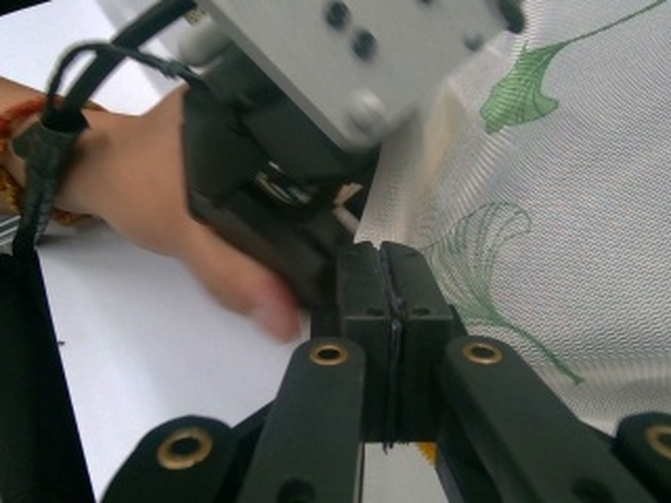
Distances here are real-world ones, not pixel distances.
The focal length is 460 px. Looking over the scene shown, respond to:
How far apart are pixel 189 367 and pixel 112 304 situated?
58 millimetres

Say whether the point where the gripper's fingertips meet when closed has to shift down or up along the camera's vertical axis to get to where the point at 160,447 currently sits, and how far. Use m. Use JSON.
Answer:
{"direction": "down", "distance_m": 0.018}

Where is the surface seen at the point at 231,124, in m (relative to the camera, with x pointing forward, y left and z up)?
(0.128, 0.029, 0.036)

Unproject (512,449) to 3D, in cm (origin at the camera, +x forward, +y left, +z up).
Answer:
(5.3, -2.1, -2.3)

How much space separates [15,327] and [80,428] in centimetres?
14.8

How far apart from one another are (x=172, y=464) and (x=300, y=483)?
1.6 cm

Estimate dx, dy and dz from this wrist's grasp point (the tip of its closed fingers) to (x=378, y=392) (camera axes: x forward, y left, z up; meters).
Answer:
(-0.030, 0.001, -0.019)

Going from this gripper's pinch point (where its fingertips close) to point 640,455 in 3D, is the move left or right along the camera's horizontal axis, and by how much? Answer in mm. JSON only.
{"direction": "right", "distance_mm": 27}

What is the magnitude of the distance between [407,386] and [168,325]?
0.161m

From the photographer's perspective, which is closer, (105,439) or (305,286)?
(305,286)

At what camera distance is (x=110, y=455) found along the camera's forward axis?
0.591 feet

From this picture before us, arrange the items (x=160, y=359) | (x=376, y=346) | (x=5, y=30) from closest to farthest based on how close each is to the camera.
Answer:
(x=376, y=346) < (x=160, y=359) < (x=5, y=30)

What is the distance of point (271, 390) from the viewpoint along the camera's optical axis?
7.53 inches

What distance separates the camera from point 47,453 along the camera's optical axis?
24.8 centimetres

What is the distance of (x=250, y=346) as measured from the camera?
20.4 centimetres

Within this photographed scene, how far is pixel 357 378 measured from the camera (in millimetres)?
67

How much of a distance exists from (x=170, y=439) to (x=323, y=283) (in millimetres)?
81

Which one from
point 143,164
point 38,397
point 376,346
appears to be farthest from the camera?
point 38,397

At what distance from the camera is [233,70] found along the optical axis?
12.2 cm

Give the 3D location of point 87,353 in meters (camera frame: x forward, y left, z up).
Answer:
(0.209, 0.114, -0.047)

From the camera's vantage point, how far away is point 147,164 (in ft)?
0.535

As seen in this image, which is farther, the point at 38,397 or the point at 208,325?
the point at 38,397

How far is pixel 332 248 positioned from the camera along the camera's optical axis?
135mm

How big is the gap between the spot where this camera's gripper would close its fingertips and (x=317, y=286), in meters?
0.027

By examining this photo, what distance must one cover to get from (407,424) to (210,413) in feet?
0.419

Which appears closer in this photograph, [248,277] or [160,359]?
[248,277]

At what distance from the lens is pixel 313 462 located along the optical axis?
0.171 feet
